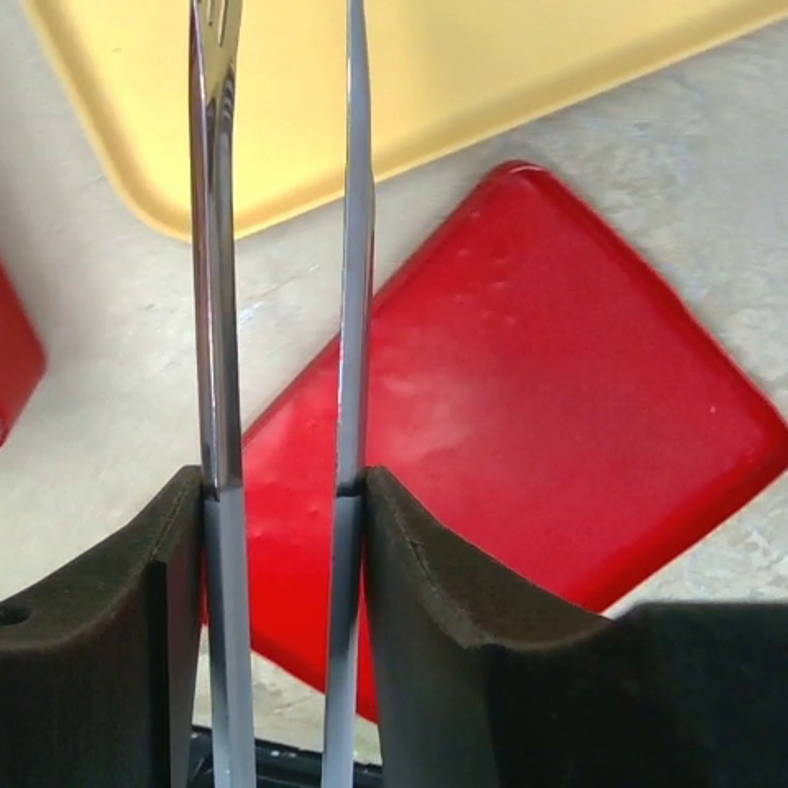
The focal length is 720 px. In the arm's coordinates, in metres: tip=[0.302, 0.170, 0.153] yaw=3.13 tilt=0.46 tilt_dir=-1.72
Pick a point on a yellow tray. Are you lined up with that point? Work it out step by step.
Yellow tray: pixel (480, 61)
Going straight down, the gripper lands at: (263, 291)
Gap right in the image ≈ 0.075 m
Gap up in the image ≈ 0.081 m
Image right, in the arm's axes = (cos(yaw), sin(yaw)) = (cos(3.13), sin(3.13)) = (-1.000, 0.012)
Image up, in the arm's axes = (-sin(yaw), cos(yaw)) = (-0.012, -1.000)
Move = gap right × image right + gap up × image up = 0.075 × (-1.000, 0.012) + 0.081 × (-0.012, -1.000) = (-0.076, -0.080) m
Target = tip + move = (0.302, 0.170) + (-0.076, -0.080) = (0.226, 0.090) m
Distance to move = √((-0.076)² + (-0.080)²) = 0.110 m
Lined up (within 0.02 m)? 0.110 ≥ 0.02, so no
